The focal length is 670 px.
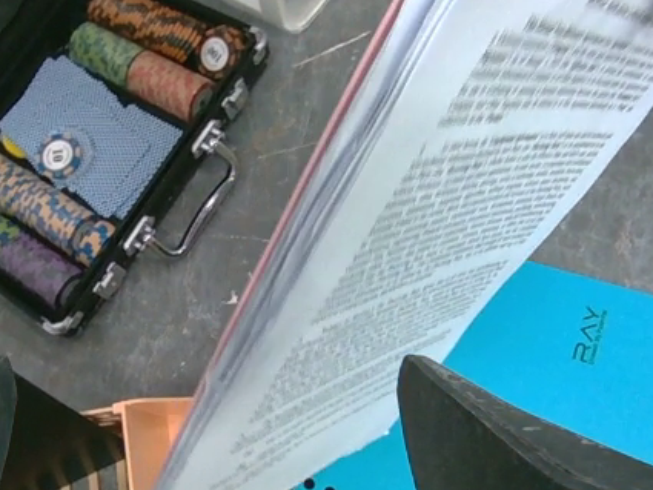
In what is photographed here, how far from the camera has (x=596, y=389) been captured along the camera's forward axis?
0.472 metres

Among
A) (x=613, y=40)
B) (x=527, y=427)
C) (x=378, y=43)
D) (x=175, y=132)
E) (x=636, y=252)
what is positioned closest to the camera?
(x=527, y=427)

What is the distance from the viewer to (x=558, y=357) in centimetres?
48.2

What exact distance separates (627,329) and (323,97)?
11.33 inches

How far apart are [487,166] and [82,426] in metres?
0.319

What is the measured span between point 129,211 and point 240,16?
8.30 inches

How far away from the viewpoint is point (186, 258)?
1.763 feet

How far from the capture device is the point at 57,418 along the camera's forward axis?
38.6 cm

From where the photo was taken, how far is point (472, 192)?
0.725 feet

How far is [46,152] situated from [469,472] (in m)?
0.514

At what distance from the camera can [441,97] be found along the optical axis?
0.522 ft

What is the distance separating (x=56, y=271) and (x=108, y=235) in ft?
0.164

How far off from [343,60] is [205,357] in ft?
0.904

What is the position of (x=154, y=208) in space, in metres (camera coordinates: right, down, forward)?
(-0.140, -0.030, 0.526)

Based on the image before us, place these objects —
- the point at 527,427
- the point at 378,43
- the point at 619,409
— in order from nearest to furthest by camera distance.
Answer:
the point at 527,427 → the point at 378,43 → the point at 619,409

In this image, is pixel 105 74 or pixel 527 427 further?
pixel 105 74

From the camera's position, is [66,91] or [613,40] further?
[66,91]

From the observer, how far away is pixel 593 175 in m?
0.320

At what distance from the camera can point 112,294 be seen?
1.685 ft

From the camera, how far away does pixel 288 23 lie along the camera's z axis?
58.6cm

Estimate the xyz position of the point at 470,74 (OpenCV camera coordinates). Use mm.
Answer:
(32, -39, 163)

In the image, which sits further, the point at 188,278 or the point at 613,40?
the point at 188,278

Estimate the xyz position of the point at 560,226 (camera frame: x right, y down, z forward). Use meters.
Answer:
(0.166, -0.012, 0.519)
